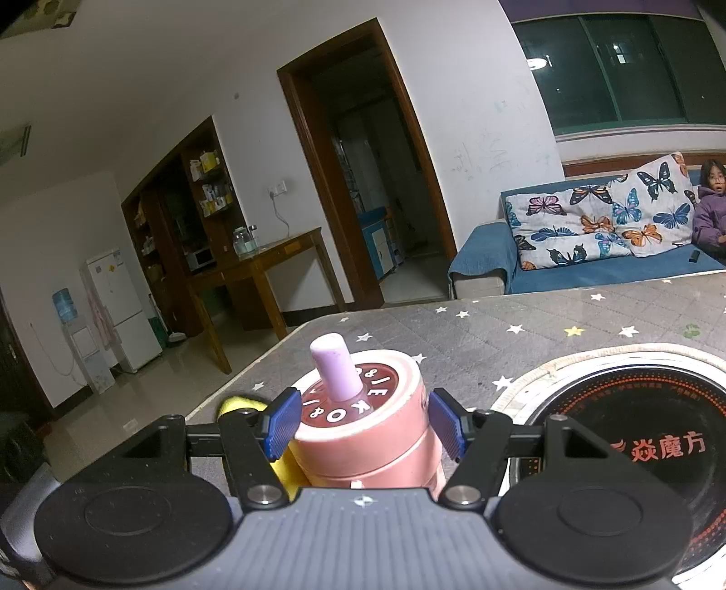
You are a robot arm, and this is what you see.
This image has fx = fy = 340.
<question>Does the gap between the lens and the grey star-patterned table at pixel (522,341) exceed 0.2 m? Answer yes or no.</question>
<answer>yes</answer>
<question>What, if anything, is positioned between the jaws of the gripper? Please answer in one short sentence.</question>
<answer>A pink, rounded object with a lilac knob on top is between the gripper's jaws.</answer>
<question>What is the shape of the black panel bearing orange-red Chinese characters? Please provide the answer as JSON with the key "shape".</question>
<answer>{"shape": "round"}</answer>
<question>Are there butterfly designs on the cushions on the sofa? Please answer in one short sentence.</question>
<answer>Yes, the cushions on the sofa are decorated with butterflies.</answer>
